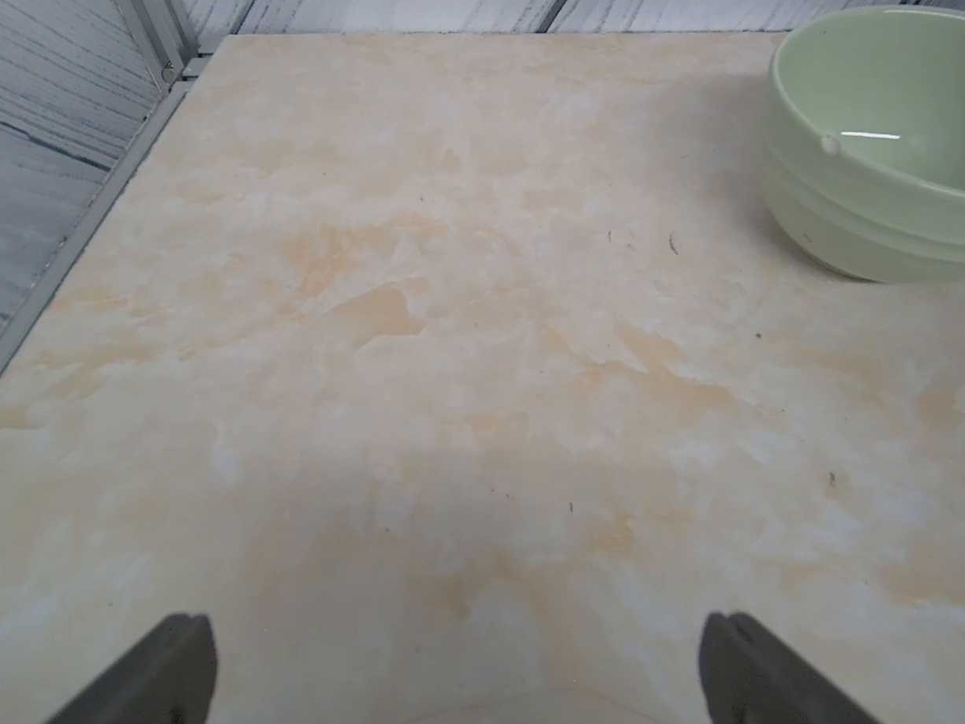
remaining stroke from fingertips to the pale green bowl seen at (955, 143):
6 inches
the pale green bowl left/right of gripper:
right
